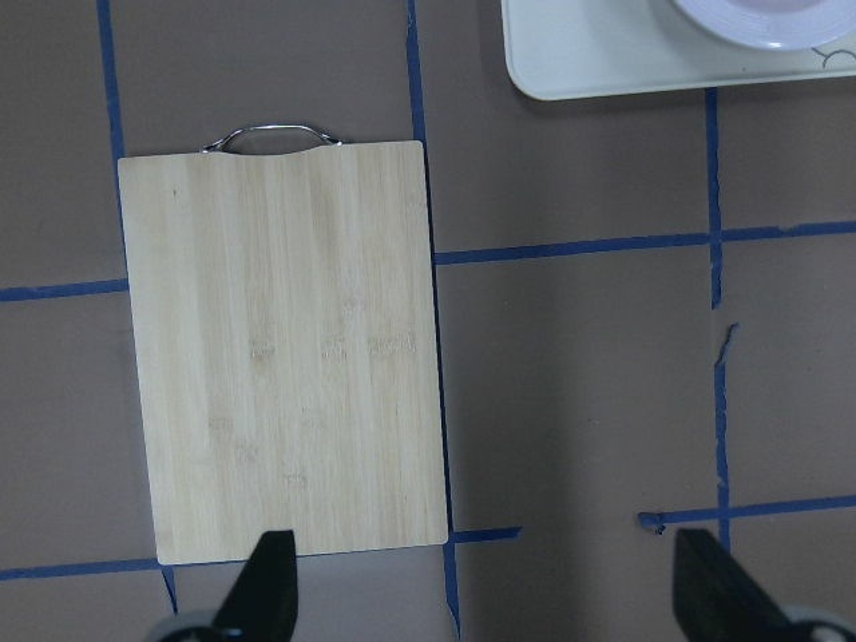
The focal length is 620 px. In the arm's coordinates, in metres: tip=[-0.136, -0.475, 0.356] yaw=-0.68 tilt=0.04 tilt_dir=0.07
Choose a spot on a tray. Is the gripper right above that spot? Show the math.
Tray: at (587, 60)
Spot straight below the gripper: (435, 359)
Offset right in the image ≈ 0.125 m
Offset up in the image ≈ 0.240 m
Image right, in the arm's axes = (cos(yaw), sin(yaw)) = (cos(-0.68), sin(-0.68)) = (0.778, -0.629)
Image up, in the arm's axes = (-sin(yaw), cos(yaw)) = (0.629, 0.778)
Move = offset right · image right + offset up · image up = 0.125 · (0.778, -0.629) + 0.240 · (0.629, 0.778) = (0.248, 0.108) m
Target = tip + move = (-0.136, -0.475) + (0.248, 0.108) = (0.112, -0.367) m
Distance to move = √(0.248² + 0.108²) = 0.270 m
Lined up (within 0.02 m)? 0.270 ≥ 0.02, so no
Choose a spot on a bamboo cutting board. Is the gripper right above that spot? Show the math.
Bamboo cutting board: at (281, 349)
Spot straight below the gripper: (435, 359)
Offset right in the image ≈ -0.125 m
Offset up in the image ≈ 0.010 m
Image right, in the arm's axes = (cos(yaw), sin(yaw)) = (cos(-0.68), sin(-0.68)) = (0.778, -0.629)
Image up, in the arm's axes = (-sin(yaw), cos(yaw)) = (0.629, 0.778)
Move = offset right · image right + offset up · image up = -0.125 · (0.778, -0.629) + 0.010 · (0.629, 0.778) = (-0.091, 0.086) m
Target = tip + move = (-0.136, -0.475) + (-0.091, 0.086) = (-0.227, -0.389) m
Distance to move = √((-0.091)² + 0.086²) = 0.125 m
Lined up (within 0.02 m)? 0.125 ≥ 0.02, so no
